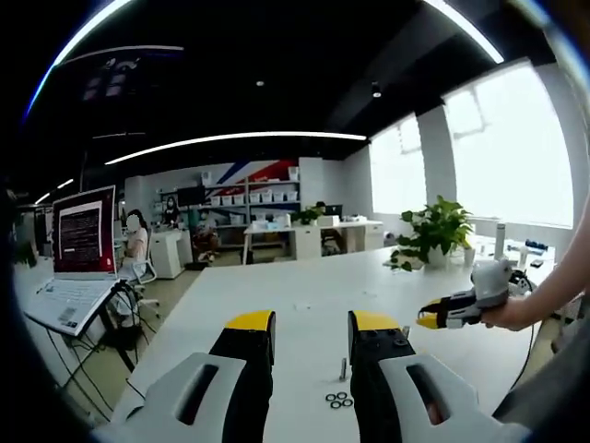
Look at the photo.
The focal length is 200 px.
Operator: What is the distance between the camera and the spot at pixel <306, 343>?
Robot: around 0.41 metres
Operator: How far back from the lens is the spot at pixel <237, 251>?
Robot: around 4.93 metres
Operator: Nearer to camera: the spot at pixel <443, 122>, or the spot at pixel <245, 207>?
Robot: the spot at pixel <443, 122>
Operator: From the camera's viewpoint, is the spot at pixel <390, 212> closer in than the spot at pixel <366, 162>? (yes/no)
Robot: yes
